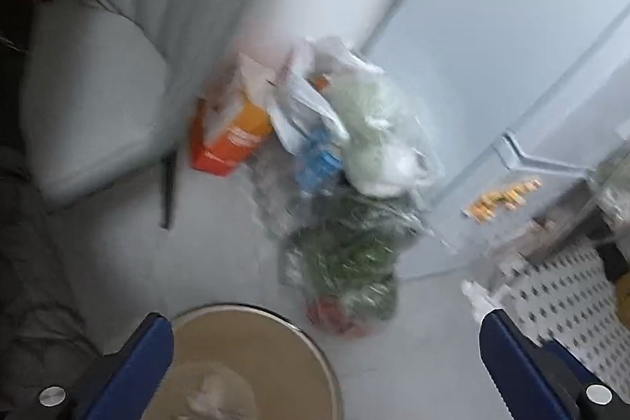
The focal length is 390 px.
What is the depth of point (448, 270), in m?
1.288
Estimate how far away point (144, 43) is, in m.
0.578
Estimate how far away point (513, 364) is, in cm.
8.6
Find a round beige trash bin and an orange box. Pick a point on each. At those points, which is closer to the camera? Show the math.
Round beige trash bin: pixel (284, 379), depth ≈ 50.1 cm
Orange box: pixel (232, 123), depth ≈ 89.2 cm
Compare the depths: 50.1 < 89.2
Closer to the camera: round beige trash bin
